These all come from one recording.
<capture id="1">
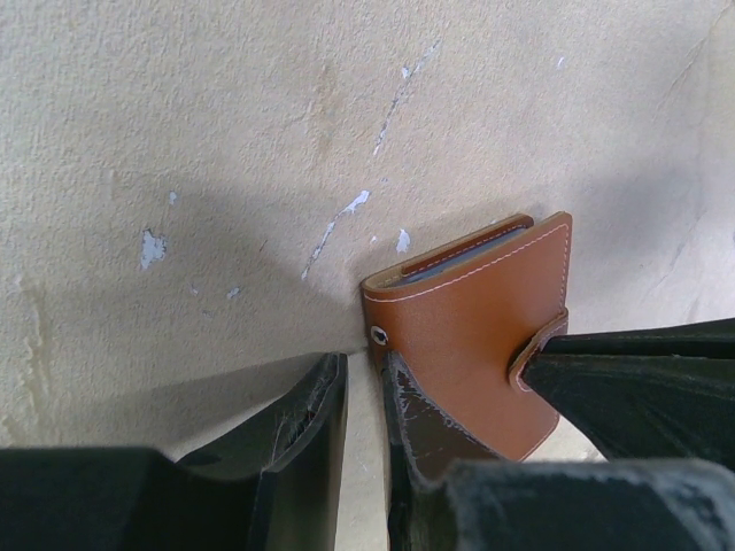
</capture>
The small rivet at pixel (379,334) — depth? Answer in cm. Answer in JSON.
{"answer_cm": 15.0}

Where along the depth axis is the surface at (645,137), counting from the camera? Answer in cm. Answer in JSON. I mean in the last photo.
{"answer_cm": 20.3}

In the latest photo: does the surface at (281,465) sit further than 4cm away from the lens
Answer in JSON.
{"answer": true}

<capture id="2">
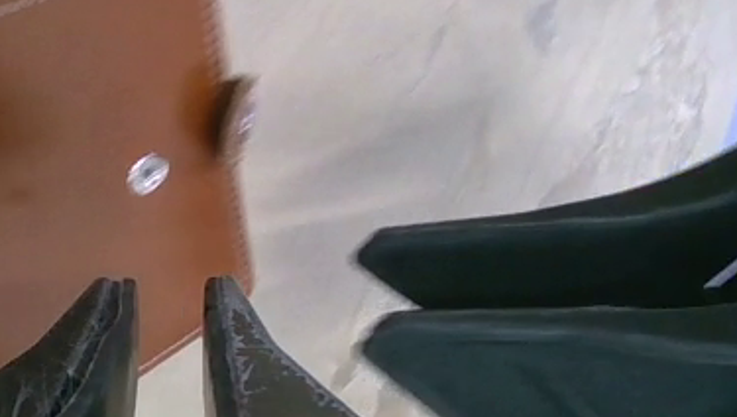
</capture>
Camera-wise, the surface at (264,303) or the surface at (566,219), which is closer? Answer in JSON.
{"answer": "surface at (566,219)"}

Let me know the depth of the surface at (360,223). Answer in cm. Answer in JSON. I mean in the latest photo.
{"answer_cm": 30.8}

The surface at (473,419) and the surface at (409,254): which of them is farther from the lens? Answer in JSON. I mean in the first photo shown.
{"answer": "surface at (473,419)"}

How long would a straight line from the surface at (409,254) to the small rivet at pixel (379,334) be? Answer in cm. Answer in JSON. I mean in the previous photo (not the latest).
{"answer_cm": 2.7}

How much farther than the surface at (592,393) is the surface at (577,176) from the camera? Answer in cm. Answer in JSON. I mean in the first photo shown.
{"answer_cm": 3.7}

